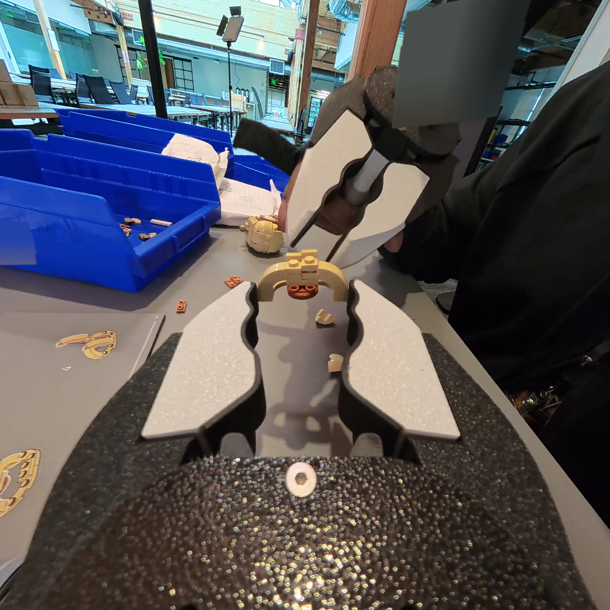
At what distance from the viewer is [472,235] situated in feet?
1.173

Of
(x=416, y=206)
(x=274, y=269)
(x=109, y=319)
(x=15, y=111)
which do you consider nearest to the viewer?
(x=274, y=269)

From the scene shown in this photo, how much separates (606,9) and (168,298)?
8.524 ft

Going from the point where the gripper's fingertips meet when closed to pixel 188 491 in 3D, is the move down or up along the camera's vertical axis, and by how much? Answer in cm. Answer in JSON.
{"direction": "down", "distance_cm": 4.5}

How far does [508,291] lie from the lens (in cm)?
30.2

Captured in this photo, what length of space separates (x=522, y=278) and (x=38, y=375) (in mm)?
456

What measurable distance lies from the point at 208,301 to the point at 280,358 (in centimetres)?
11.1

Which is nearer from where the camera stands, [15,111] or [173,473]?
[173,473]

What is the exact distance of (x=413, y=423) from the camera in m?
0.063

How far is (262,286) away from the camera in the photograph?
13.0 cm

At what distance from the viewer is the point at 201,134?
670mm

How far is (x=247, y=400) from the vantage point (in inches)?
2.69

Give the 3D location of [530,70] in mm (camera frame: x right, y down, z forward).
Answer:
(3940, -4089, 4466)

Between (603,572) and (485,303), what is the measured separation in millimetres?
257

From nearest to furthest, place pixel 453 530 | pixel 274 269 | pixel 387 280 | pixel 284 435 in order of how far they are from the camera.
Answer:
1. pixel 453 530
2. pixel 274 269
3. pixel 284 435
4. pixel 387 280

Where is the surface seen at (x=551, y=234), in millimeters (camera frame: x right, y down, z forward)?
(258, -74, 268)

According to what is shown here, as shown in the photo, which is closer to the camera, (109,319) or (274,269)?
(274,269)

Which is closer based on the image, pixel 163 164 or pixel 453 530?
pixel 453 530

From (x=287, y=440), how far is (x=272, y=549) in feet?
0.478

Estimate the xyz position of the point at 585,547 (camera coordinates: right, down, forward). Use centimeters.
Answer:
(16.7, 14.4, 15.2)

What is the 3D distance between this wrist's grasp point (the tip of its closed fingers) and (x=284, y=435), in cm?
10.9

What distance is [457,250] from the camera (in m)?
0.377

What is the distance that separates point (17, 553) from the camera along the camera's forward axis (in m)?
0.114

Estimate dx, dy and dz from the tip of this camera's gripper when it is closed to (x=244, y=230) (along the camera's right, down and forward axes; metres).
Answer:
(-0.091, -0.102, 0.245)

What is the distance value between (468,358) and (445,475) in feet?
0.861

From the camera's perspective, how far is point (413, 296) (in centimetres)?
35.2

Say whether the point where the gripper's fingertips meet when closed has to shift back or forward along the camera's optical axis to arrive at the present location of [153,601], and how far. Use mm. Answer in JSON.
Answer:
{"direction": "back", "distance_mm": 107}
